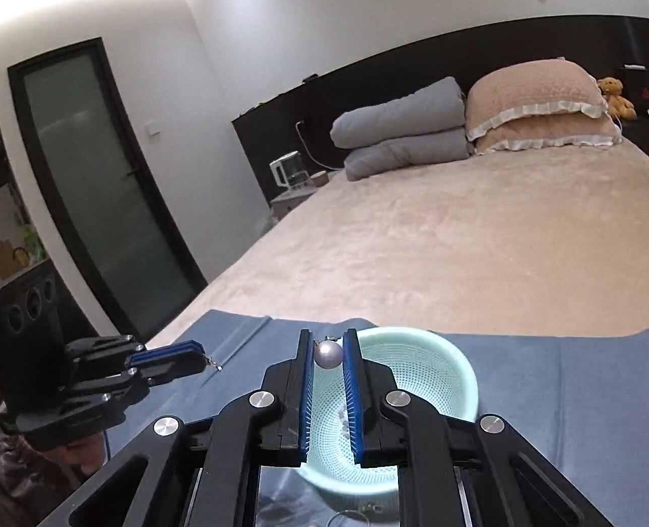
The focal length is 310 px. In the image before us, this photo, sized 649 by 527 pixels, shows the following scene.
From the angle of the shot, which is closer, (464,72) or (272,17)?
(464,72)

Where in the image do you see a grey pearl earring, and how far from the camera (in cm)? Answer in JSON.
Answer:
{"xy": [327, 355], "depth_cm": 11.8}

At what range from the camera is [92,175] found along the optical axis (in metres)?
1.354

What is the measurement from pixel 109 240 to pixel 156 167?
0.549 m

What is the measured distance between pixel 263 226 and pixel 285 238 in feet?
4.594

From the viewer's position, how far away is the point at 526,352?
32.5 centimetres

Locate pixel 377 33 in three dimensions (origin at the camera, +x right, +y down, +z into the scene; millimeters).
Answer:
(294, -1265, 1345)

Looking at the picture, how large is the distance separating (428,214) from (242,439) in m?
0.798

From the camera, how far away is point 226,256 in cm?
212.1

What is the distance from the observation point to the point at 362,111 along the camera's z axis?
128.4 centimetres

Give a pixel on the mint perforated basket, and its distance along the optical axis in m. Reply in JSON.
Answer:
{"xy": [448, 370], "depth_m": 0.300}

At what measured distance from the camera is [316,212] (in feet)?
3.838

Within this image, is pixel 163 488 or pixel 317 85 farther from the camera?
pixel 317 85

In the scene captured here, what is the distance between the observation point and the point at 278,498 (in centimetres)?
28.0

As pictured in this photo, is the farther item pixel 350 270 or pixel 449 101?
pixel 449 101

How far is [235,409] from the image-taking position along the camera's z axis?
73 millimetres

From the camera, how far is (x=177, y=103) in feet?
5.804

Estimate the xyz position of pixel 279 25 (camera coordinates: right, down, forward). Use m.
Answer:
(-0.293, -1.548, 1.570)

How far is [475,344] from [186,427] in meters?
0.398
